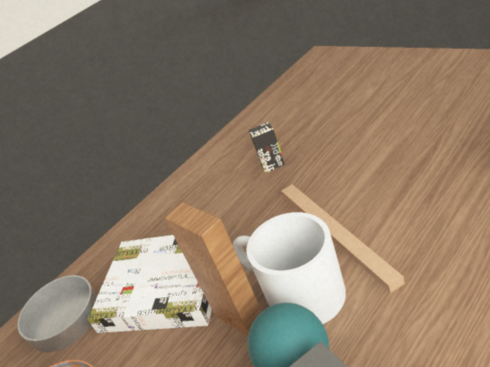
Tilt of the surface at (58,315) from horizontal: 0°
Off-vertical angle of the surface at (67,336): 4°
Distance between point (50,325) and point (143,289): 12.3 centimetres
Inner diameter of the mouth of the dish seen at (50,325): 8.5 centimetres
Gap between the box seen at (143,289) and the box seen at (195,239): 0.6 centimetres
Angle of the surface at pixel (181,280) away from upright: 90°
